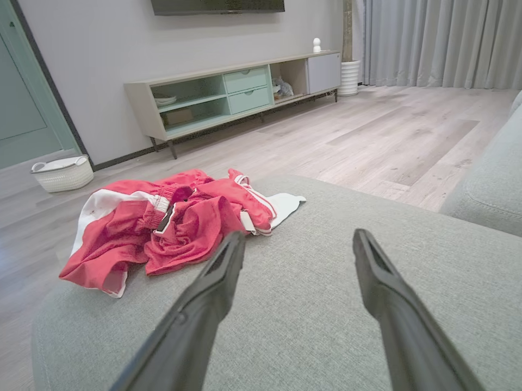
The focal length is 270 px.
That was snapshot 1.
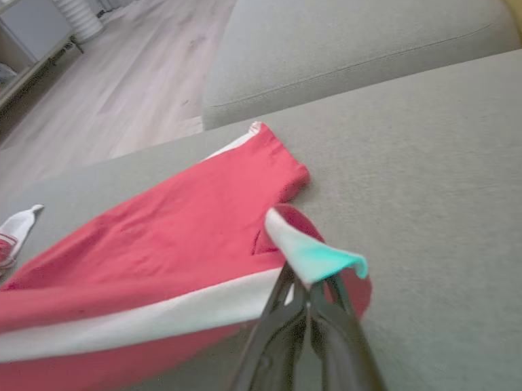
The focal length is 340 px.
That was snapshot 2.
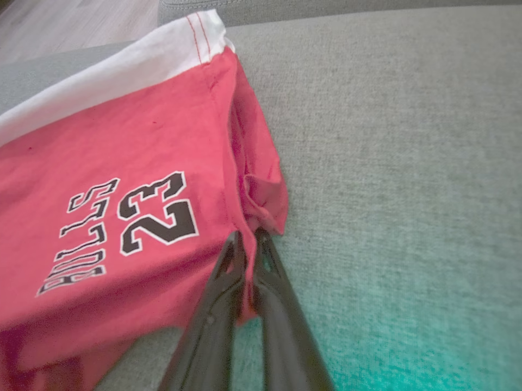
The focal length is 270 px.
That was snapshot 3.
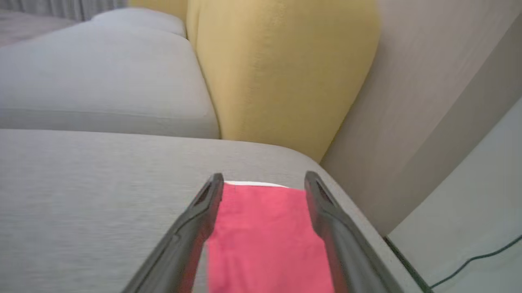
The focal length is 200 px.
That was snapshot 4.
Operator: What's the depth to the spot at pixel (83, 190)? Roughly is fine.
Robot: 20cm
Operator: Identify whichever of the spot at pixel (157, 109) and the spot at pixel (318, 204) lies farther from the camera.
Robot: the spot at pixel (157, 109)
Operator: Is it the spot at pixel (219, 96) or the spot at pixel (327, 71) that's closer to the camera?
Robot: the spot at pixel (327, 71)
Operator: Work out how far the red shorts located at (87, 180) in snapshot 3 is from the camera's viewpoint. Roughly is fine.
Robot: 13cm
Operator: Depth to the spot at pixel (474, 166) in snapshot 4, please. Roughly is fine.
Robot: 46cm
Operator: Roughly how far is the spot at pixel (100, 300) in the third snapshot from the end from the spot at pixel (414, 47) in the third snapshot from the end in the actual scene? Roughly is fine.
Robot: 55cm
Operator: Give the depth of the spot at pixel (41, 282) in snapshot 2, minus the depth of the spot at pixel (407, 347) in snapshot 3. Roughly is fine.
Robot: 25cm
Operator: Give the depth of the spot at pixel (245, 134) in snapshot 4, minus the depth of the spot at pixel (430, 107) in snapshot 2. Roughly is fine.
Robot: 14cm
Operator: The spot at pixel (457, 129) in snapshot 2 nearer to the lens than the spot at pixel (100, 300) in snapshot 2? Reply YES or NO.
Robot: NO
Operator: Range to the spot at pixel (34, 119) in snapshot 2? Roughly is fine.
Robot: 226cm
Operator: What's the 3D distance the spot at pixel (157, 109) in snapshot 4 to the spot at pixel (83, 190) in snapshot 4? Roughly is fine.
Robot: 29cm
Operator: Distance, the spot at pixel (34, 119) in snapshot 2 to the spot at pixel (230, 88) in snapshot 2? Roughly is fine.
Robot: 211cm
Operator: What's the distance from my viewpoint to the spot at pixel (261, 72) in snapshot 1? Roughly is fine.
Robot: 228cm
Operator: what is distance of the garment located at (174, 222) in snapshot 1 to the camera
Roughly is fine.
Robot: 36cm
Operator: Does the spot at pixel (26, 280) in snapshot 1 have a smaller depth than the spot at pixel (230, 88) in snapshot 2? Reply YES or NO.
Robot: NO
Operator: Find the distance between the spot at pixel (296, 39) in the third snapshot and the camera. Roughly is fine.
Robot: 18cm
